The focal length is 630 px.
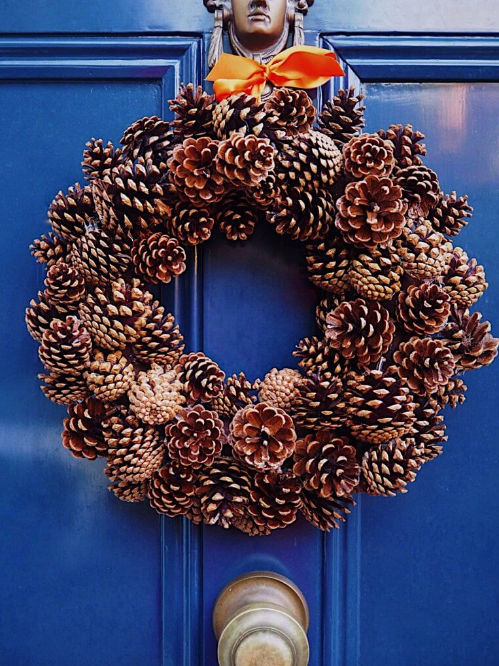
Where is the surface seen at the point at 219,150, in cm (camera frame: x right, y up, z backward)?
(-3, 16, -54)

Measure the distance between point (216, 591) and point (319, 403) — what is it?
0.90ft

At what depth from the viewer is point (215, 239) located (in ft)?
2.26

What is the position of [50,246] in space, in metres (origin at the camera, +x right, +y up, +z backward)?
(-0.20, 0.09, -0.62)

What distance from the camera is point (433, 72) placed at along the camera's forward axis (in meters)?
0.69

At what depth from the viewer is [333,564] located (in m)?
0.72

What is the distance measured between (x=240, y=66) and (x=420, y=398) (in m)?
0.37

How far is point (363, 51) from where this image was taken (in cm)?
69

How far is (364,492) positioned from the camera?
70cm

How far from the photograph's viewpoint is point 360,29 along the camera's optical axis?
69 cm

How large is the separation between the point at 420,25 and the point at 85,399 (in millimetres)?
550

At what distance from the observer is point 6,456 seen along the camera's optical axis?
730mm

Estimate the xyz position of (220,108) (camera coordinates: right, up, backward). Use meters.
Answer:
(-0.03, 0.21, -0.56)

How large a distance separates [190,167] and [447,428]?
416 millimetres

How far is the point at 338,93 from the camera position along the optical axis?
25.1 inches

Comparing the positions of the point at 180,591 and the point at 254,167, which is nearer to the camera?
the point at 254,167

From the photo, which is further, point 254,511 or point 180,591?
point 180,591

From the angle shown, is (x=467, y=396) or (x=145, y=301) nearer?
(x=145, y=301)

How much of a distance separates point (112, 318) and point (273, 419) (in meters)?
0.18

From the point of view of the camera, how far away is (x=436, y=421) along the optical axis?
632mm

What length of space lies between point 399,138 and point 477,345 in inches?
8.4
